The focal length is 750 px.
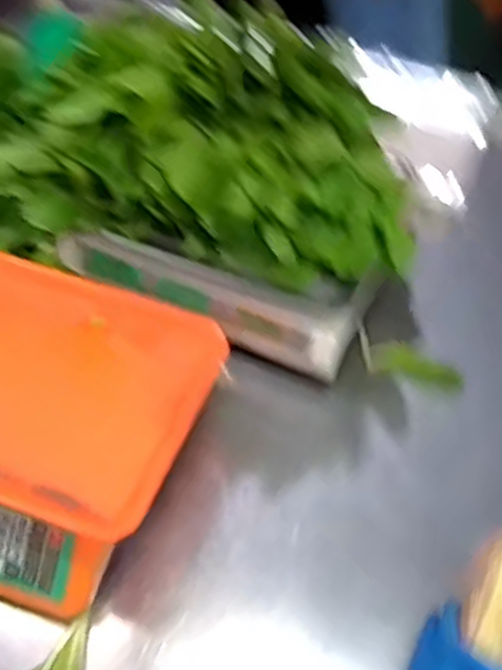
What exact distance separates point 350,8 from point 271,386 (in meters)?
0.81

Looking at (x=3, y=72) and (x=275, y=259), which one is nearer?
(x=275, y=259)

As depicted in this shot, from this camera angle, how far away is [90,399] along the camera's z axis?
2.389 feet

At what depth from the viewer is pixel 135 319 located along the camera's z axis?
73.8 cm

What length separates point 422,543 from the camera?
72.3 cm

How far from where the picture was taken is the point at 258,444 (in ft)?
2.59

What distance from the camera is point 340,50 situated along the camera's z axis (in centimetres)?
122.1

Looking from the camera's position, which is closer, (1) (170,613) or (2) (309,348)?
(1) (170,613)

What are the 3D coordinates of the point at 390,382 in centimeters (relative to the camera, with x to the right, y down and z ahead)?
(15.4, 5.2, 82.2)

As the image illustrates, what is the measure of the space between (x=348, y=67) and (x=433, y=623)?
2.937 feet

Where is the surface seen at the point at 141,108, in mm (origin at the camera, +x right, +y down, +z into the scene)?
(-99, -205, 714)

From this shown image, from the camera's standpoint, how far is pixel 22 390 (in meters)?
0.72

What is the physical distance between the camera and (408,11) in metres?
1.28

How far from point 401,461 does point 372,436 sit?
0.130 feet

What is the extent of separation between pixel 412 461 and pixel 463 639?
8.93 inches

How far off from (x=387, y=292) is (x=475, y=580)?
35.4 centimetres

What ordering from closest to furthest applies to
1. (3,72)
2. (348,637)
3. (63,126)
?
(348,637)
(63,126)
(3,72)

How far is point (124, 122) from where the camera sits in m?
0.74

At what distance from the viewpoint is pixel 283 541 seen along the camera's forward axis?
734 mm

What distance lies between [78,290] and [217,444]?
21.0 cm

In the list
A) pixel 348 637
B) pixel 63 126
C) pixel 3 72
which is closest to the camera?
pixel 348 637

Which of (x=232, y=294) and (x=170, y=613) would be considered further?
(x=232, y=294)

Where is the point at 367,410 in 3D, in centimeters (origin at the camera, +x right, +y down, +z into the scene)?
(12.5, 8.2, 80.0)
